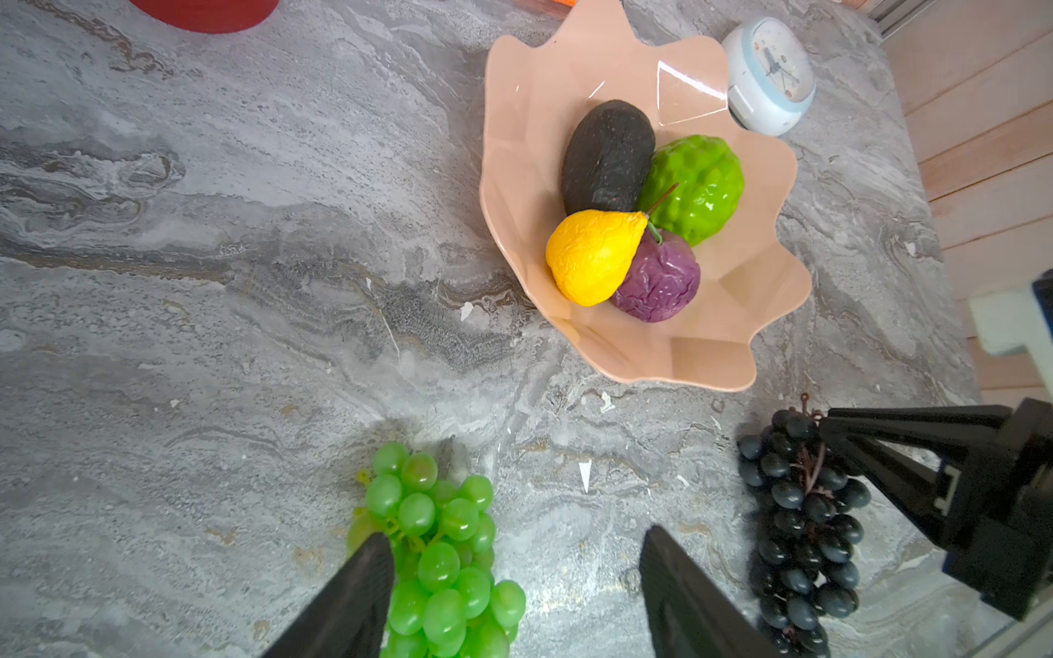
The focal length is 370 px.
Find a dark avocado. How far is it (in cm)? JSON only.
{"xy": [609, 154], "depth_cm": 23.4}
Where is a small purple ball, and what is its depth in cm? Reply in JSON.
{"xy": [656, 291], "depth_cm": 23.6}
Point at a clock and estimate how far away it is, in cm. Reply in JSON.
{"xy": [773, 80], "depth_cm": 35.0}
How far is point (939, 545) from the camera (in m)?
0.204
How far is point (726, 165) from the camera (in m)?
0.236
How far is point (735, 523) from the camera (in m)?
0.289
